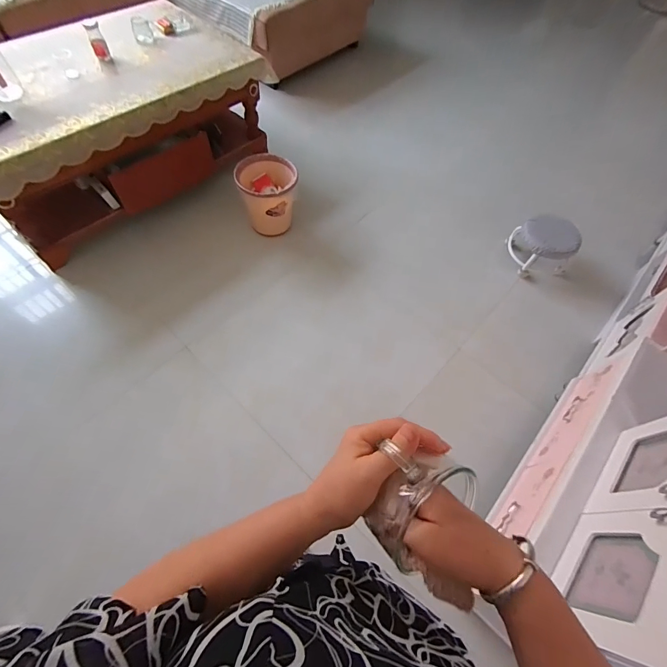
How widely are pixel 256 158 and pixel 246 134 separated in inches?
21.48

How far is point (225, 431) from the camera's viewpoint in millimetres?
1657

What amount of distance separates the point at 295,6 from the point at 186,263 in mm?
1712

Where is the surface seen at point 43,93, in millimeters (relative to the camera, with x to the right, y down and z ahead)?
(-1111, -920, 1357)

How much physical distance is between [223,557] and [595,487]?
94.1 centimetres

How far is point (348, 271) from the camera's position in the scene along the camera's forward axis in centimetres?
182.2

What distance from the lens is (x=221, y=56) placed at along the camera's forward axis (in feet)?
5.387

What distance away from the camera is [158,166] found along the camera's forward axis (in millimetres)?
1594

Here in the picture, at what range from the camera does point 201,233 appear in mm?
1742

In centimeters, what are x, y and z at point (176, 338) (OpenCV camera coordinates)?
(-67.4, 2.3, 152.5)

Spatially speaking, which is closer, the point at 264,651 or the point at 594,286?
the point at 264,651

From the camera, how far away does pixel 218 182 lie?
1725mm

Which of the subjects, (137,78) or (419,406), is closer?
(419,406)

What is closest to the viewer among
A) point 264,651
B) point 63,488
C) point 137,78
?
point 264,651

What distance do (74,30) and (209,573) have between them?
2063mm

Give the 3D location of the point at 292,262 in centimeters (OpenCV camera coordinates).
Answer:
(-20.6, -35.8, 178.5)

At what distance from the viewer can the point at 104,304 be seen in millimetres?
1489

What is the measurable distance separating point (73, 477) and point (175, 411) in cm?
42.0

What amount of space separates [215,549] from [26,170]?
1535 mm

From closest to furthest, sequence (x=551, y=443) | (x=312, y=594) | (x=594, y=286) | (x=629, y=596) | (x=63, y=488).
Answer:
(x=312, y=594) → (x=629, y=596) → (x=551, y=443) → (x=63, y=488) → (x=594, y=286)

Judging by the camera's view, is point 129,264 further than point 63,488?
Yes

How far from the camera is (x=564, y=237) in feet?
5.249

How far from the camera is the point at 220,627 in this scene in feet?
0.715
